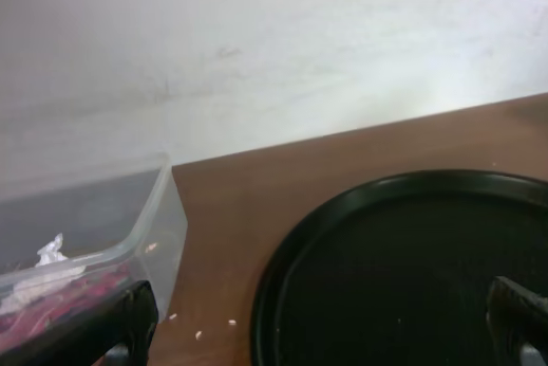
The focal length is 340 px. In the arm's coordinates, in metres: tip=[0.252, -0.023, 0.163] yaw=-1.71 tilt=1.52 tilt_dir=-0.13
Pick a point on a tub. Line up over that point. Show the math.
Tub: at (112, 229)
Where the gripper would land: below the image
Offset right in the image ≈ -0.294 m
Offset up in the image ≈ 0.279 m
Image right, in the arm's axes = (cos(yaw), sin(yaw)) = (cos(-1.71), sin(-1.71)) = (-0.139, -0.990)
Image up, in the arm's axes = (-sin(yaw), cos(yaw)) = (0.990, -0.139)
Move = offset right × image right + offset up × image up = -0.294 × (-0.139, -0.990) + 0.279 × (0.990, -0.139) = (0.317, 0.252) m
Target = tip + move = (0.252, -0.023) + (0.317, 0.252) = (0.569, 0.229) m
Distance to move = √(0.317² + 0.252²) = 0.405 m
Lined up already (within 0.02 m)? 0.405 ≥ 0.02, so no
